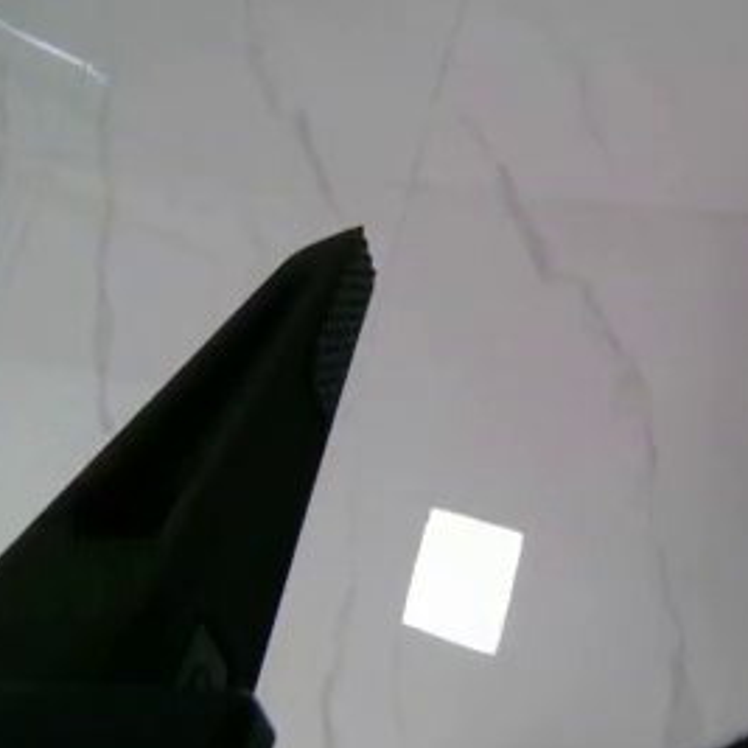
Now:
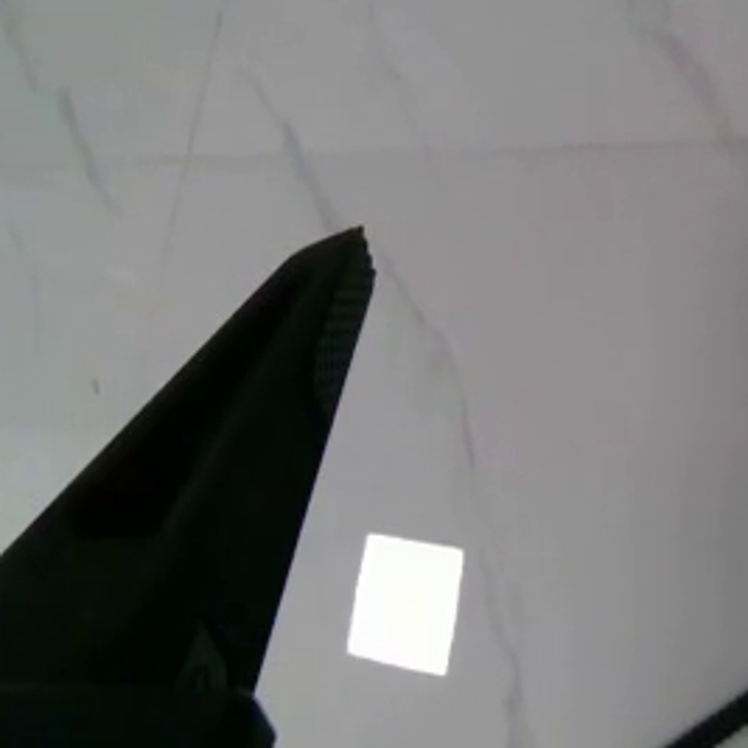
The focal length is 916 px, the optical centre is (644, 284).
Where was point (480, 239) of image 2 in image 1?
[670, 285]
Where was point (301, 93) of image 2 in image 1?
[516, 143]
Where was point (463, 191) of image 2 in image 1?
[658, 244]
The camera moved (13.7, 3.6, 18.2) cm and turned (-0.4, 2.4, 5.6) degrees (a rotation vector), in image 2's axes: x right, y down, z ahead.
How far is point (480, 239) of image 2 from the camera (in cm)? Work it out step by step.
Match in image 1: (670, 285)
Lens distortion: small
Without the rotation = (670, 285) rotated by (0.4, -2.4, -5.6) degrees = (631, 278)
Shift in x = 631 - 480 = 151 px
Pixels from centre = 631 - 644 = -13 px
Depth = (focal length * move right - pixels from centre * move ahead) / shift = (916 * 13.7 - (-13) * 18.2) / 151 = (12549.2 - (-236.6)) / 151 = 12785.8 / 151 = 84.7 cm
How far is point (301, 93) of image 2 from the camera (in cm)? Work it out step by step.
Match in image 1: (516, 143)
Lens distortion: small
Without the rotation = (516, 143) rotated by (0.4, -2.4, -5.6) degrees = (463, 151)
Shift in x = 463 - 301 = 162 px
Pixels from centre = 463 - 644 = -181 px
Depth = (focal length * move right - pixels from centre * move ahead) / shift = (916 * 13.7 - (-181) * 18.2) / 162 = (12549.2 - (-3294.2)) / 162 = 15843.4 / 162 = 97.8 cm
